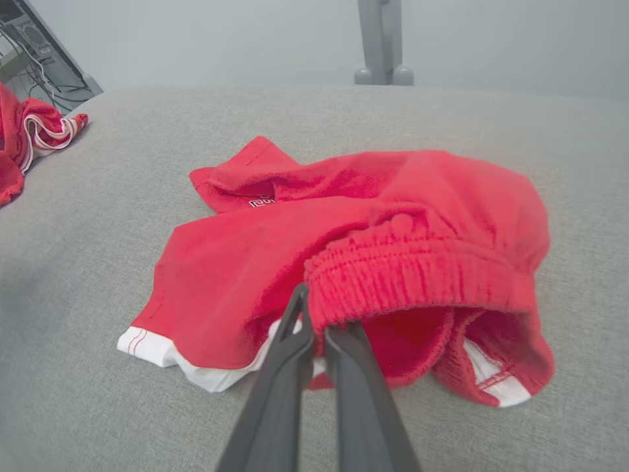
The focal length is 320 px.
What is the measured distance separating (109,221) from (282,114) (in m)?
0.22

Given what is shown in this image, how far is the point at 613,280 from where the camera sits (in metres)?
0.19

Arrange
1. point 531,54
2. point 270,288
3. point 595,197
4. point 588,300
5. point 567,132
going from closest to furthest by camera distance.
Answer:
point 270,288
point 588,300
point 595,197
point 567,132
point 531,54

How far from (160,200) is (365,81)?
516 millimetres

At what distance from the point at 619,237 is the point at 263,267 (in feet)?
0.76

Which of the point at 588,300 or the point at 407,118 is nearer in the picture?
the point at 588,300

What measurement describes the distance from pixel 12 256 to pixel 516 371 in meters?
0.49

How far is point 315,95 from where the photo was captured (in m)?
0.41

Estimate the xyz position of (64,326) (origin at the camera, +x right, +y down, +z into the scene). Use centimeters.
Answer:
(-22.2, 8.0, 27.7)

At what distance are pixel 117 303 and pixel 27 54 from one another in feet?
6.06

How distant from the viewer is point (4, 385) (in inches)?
10.35

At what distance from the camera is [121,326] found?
0.26m

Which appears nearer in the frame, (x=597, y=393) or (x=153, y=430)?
(x=597, y=393)

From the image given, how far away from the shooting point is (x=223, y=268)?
0.21m

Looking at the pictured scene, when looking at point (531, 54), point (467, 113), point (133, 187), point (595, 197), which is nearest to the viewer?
point (595, 197)

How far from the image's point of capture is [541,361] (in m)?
0.15

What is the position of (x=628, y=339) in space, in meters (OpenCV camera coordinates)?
(0.176, 0.058, 0.170)

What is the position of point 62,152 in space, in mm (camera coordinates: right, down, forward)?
(-366, -121, 472)

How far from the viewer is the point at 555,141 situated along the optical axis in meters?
0.27

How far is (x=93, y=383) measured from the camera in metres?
0.24

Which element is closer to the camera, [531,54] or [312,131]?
[312,131]

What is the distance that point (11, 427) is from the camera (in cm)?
23.8

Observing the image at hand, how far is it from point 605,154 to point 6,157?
683 millimetres
